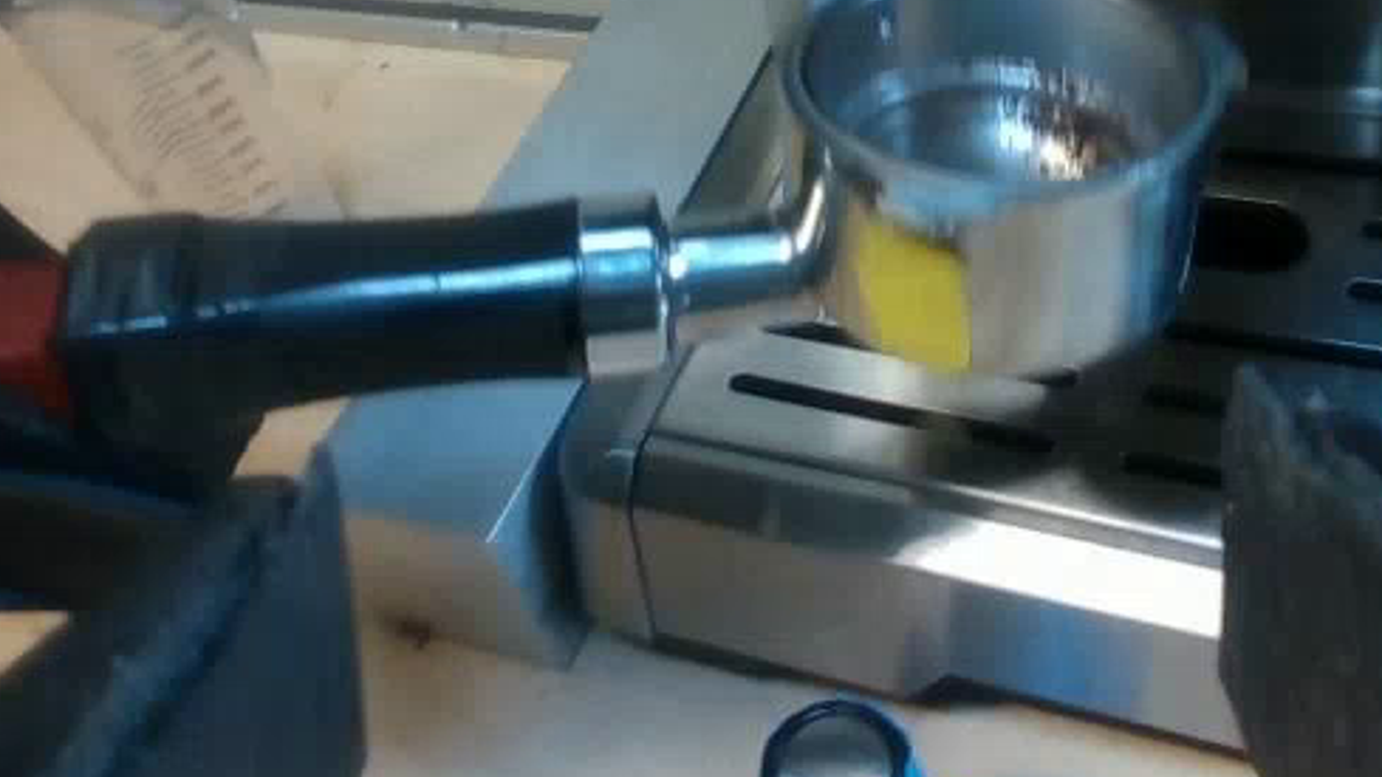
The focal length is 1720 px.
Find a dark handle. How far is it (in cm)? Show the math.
Location: (196, 323)
Edges: (57, 336), (576, 318)
Size in pixels = sqrt((576 - 57)^2 + (336 - 318)^2) = 519 px
Physical size: about 7.2 cm
Distance = focal length * physical size / size in pixels = 1720 * 7.2 / 519 = 23.9 cm
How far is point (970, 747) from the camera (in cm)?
33.9
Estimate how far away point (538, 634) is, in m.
0.362
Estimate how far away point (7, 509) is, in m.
0.234
